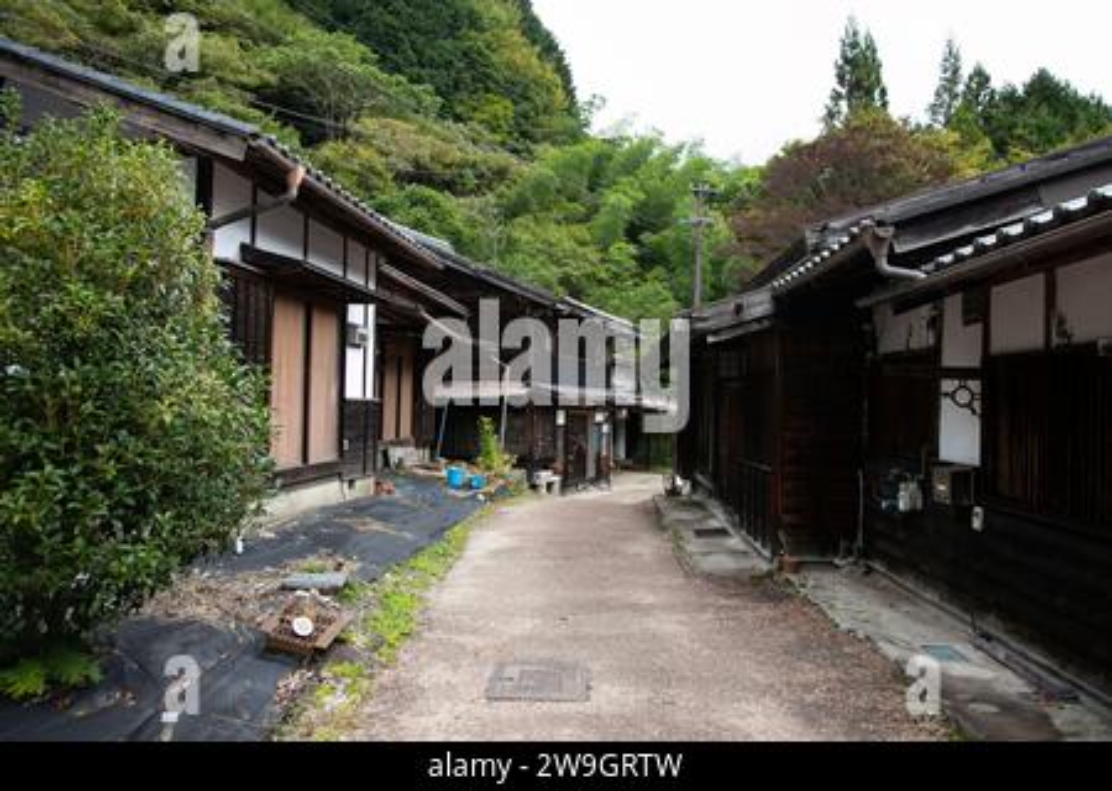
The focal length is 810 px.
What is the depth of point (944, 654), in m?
6.039
